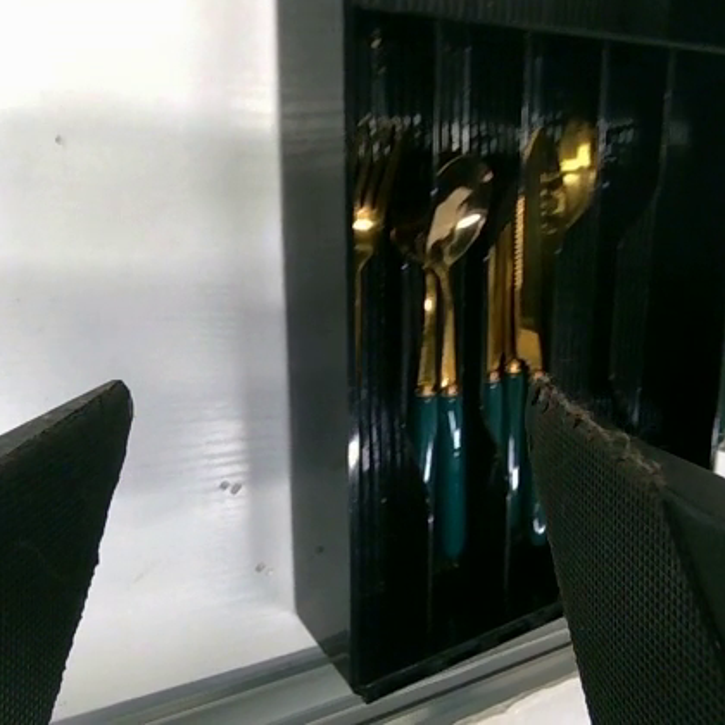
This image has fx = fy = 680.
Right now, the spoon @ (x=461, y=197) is 0.137 metres from the gripper tips.
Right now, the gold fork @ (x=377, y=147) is 0.140 metres from the gripper tips.
